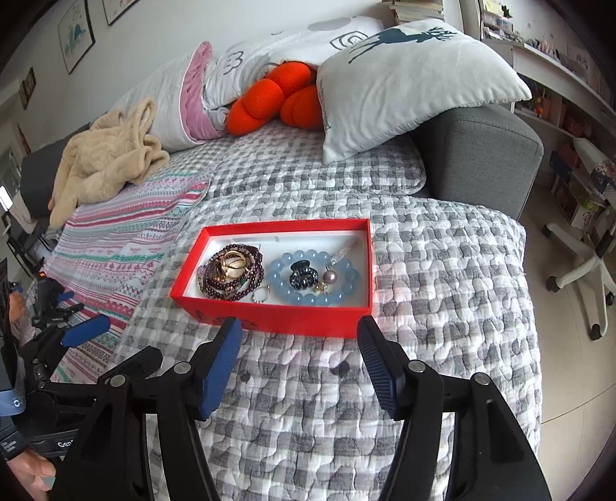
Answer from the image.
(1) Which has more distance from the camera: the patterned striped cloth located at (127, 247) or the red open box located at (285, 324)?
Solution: The patterned striped cloth lies farther out.
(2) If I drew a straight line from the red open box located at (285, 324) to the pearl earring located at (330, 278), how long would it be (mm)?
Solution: The distance is about 54 millimetres.
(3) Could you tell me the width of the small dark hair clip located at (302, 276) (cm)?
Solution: It measures about 2.4 centimetres.
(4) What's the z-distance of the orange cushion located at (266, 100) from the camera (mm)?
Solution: Maybe 559 millimetres.
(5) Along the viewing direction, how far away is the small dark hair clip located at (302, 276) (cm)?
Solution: It's roughly 19.5 centimetres from the lens.
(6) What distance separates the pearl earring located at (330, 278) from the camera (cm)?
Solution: I'd estimate 19.4 centimetres.
